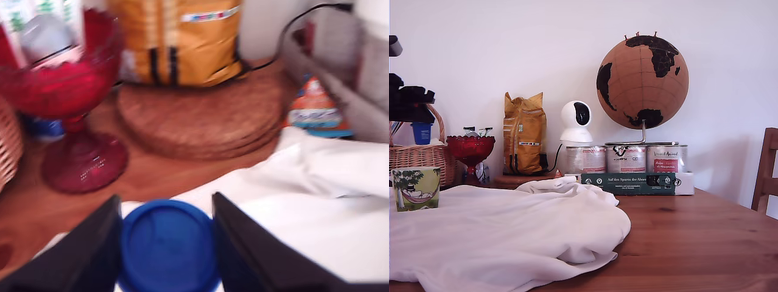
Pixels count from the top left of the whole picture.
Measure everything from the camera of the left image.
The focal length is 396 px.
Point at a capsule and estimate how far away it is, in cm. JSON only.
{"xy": [166, 256], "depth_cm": 11.8}
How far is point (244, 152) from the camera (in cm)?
44.6
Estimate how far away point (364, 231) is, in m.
0.338
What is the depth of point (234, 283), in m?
0.103
